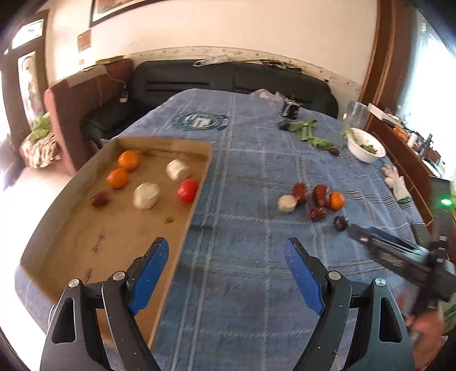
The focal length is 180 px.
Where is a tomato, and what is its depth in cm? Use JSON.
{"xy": [187, 190], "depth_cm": 22.5}
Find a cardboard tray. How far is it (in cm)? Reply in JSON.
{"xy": [85, 245], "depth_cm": 16.2}
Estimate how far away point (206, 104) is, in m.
0.54
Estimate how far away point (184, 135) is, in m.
0.37
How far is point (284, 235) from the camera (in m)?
0.23
